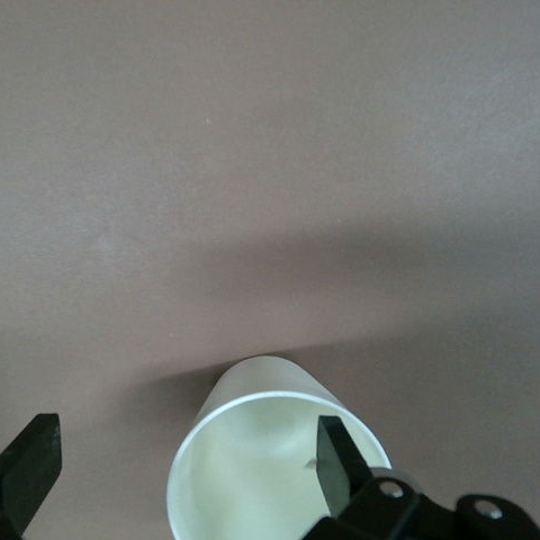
What is the depth gap between the gripper fingertips and the cup at pixel (x=259, y=494), along the approach direction only, in cm? Reply in plain English. -> 3.1cm more.
To center the gripper on the cup at pixel (x=259, y=494), go left or right? Reply in plain English. -> right
In the picture from the camera on the wrist, what's the up/down difference between the cup at pixel (x=259, y=494) and the gripper's direction line, in cm? Reply in plain English. -> Go 4.1cm down.
